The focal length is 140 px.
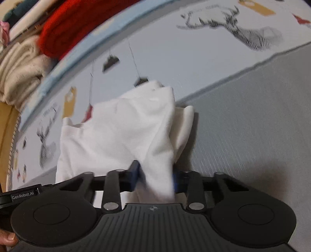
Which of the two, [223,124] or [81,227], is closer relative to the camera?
[81,227]

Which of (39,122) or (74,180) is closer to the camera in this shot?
(74,180)

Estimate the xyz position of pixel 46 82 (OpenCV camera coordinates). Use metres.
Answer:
(-0.573, -0.256, 0.582)

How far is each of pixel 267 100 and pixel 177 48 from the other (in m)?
0.198

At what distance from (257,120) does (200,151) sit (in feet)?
0.278

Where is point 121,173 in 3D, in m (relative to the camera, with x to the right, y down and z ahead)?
(-0.024, 0.031, 0.100)

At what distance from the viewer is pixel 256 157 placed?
13.7 centimetres

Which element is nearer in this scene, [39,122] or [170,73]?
[170,73]

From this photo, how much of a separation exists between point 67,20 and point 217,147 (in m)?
0.764

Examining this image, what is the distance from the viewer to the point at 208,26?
0.813ft

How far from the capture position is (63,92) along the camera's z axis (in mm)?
435

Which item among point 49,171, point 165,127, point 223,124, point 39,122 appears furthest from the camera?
point 39,122

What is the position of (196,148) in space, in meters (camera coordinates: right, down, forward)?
(0.052, 0.022, 0.176)

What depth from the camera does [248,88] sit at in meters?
0.169

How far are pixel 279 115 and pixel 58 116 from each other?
1.724 ft

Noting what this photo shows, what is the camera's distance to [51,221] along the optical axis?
39 millimetres

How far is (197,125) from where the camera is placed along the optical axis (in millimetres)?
186

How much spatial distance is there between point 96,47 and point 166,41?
32.6cm

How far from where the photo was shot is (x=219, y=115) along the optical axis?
17.6cm

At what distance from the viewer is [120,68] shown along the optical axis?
318 millimetres

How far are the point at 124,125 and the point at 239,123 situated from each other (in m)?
0.143

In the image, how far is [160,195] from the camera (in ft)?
0.389

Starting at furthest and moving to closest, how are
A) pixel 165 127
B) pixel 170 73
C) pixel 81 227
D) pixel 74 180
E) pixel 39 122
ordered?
pixel 39 122, pixel 170 73, pixel 165 127, pixel 74 180, pixel 81 227
